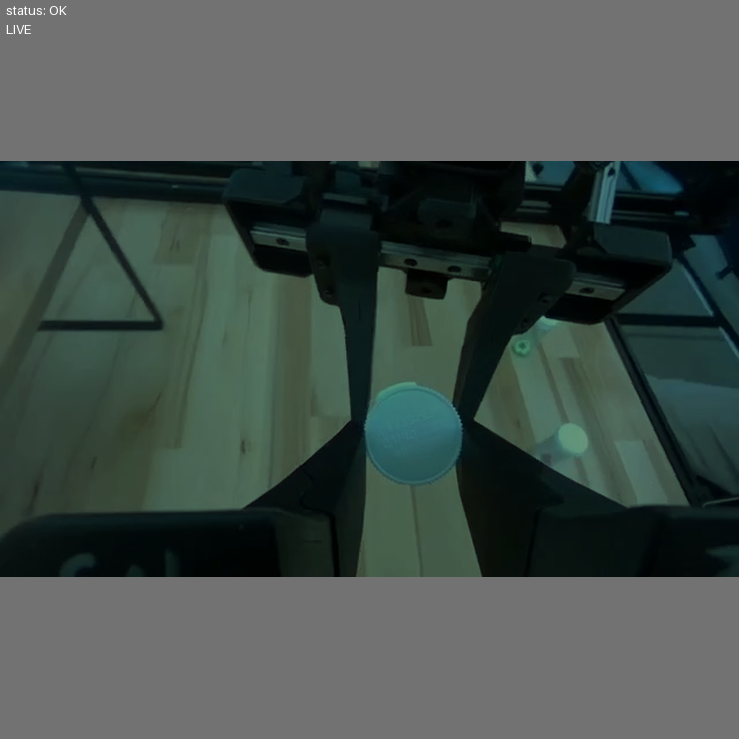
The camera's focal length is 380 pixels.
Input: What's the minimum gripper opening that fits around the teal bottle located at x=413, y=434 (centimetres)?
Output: 2.5
